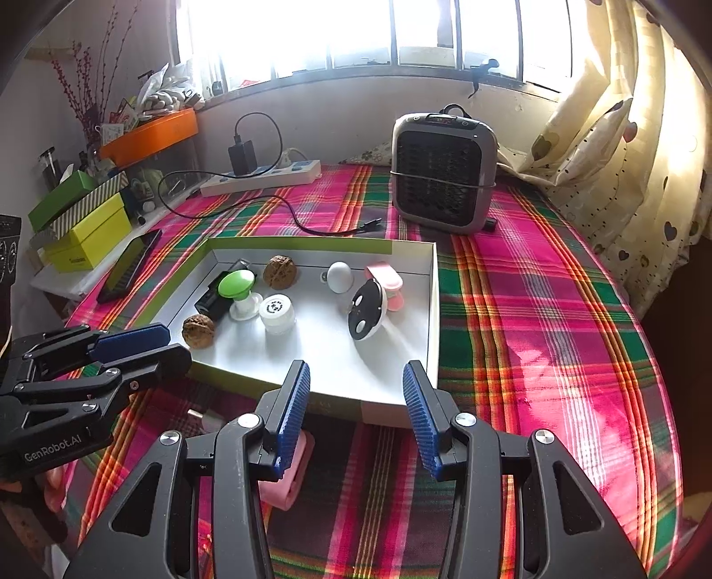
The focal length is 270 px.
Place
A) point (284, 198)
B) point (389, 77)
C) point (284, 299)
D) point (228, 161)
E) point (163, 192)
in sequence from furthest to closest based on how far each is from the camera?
point (228, 161) > point (163, 192) > point (389, 77) > point (284, 198) > point (284, 299)

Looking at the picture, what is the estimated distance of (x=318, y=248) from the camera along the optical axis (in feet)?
0.817

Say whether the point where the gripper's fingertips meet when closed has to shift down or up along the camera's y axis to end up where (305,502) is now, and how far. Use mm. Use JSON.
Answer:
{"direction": "down", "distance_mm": 77}

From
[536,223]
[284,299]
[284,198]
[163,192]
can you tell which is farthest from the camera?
[163,192]

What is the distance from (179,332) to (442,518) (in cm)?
25.2

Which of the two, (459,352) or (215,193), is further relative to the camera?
(215,193)

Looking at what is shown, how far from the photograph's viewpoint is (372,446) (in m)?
0.144

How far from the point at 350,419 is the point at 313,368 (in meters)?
0.049

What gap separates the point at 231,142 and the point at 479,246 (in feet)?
2.075

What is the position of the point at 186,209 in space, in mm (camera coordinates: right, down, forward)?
(-337, -181, 458)

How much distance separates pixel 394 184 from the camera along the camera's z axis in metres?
0.293

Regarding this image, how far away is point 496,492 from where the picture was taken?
0.046 metres

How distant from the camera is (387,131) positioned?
0.503 m

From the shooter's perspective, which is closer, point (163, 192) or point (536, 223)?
point (536, 223)

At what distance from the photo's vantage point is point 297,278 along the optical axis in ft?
0.834

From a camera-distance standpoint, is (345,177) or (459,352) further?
(345,177)

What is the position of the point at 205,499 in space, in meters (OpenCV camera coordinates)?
(-0.091, 0.124, 0.116)

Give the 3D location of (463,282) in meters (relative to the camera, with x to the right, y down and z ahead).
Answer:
(0.101, -0.015, 0.238)

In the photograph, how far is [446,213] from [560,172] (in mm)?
287

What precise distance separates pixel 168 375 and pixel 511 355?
224mm

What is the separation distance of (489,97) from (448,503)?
2.112ft

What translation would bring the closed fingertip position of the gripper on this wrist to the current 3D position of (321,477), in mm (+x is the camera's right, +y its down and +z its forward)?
(-19, 64, 2)

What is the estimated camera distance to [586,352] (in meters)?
0.164

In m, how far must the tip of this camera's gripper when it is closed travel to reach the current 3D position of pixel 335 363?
0.059

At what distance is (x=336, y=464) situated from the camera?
136 millimetres

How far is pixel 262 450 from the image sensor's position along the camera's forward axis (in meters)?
0.069

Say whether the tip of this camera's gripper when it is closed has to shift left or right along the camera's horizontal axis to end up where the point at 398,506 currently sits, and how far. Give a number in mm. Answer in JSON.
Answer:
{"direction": "right", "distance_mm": 23}
